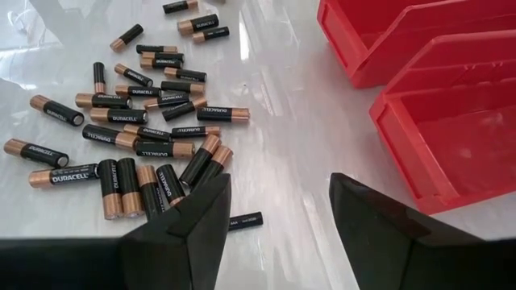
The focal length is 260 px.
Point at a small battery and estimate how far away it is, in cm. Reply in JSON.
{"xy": [56, 109], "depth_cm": 23.6}
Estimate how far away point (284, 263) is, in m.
0.193
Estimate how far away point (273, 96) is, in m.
0.270
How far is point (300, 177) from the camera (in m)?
0.227
